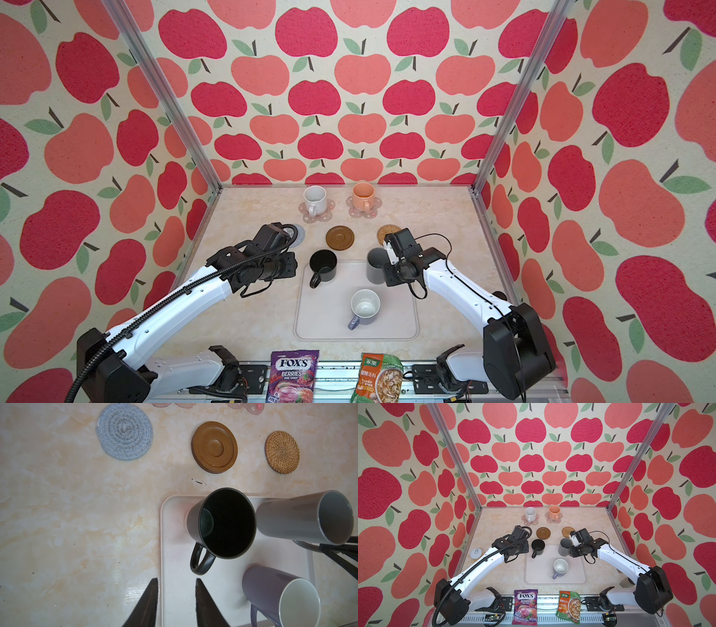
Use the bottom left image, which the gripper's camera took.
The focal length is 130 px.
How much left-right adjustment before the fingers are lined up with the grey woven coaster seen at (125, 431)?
0.097 m left.

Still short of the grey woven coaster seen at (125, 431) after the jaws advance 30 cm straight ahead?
No.

